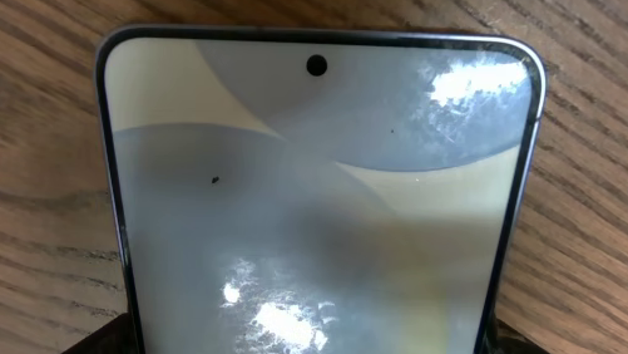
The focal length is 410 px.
i need the depth for the surface at (409, 296)
Give it in m. Format: JSON
Answer: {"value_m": 0.079}
What's the distance to the phone at (316, 217) from the camera position? Give it in m. Format: JSON
Answer: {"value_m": 0.073}
distance camera the surface at (47, 14)
Give it in m. Format: JSON
Answer: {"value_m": 0.074}
Tell me the distance between the camera and the surface at (410, 67). Give it in m. Format: JSON
Answer: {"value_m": 0.066}
How much distance separates the camera from the surface at (400, 209)? Give it in m. Format: JSON
Answer: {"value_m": 0.073}
From this vantage point, how far off is the surface at (271, 114)? Give it in m. Format: JSON
Answer: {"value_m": 0.068}
